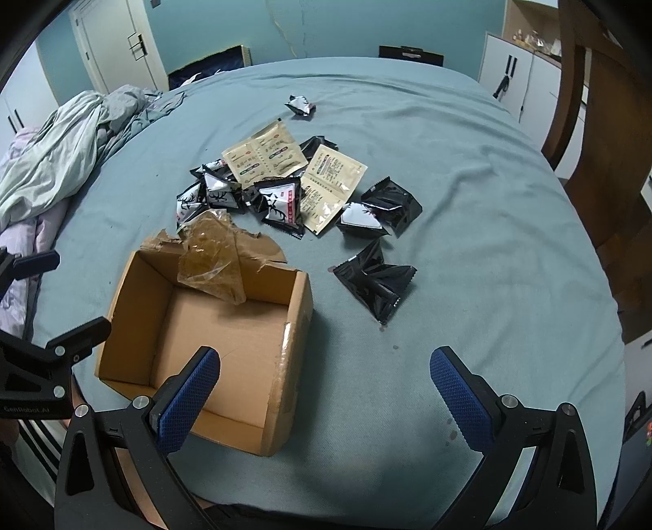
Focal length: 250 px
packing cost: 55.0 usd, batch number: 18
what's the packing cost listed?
the packing cost is 55.0 usd.
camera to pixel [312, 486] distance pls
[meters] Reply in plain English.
From the viewpoint of this photo, pixel [312, 486] is 0.158 meters away.
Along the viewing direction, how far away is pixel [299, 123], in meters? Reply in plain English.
Pixel [299, 123] sits 0.391 meters from the camera.
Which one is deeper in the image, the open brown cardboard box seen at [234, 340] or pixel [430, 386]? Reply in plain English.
Of pixel [430, 386] and the open brown cardboard box seen at [234, 340], the camera is farther from the open brown cardboard box seen at [234, 340].
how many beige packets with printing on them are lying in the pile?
two beige packets
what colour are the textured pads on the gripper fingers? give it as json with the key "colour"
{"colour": "blue"}
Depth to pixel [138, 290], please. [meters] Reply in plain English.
Seen from the camera, pixel [138, 290] lies at a depth of 0.196 meters.
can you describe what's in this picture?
a pair of black gripper arms with blue pads reach over a bed with a light blue-green sheet, where an open cardboard box sits next to a pile of small black and beige packets.
